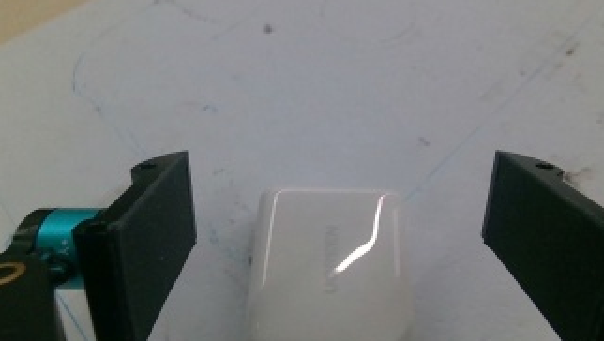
Looking at the spot at (344, 4) and the charger at (331, 276), what sits nearer the lens is the charger at (331, 276).
The charger at (331, 276) and the spot at (306, 145) are 7.0 centimetres apart.
Of the spot at (42, 293) and the spot at (306, 145), the one in front from the camera's view is the spot at (42, 293).
The spot at (233, 75) appears at a camera distance of 19.5 centimetres.
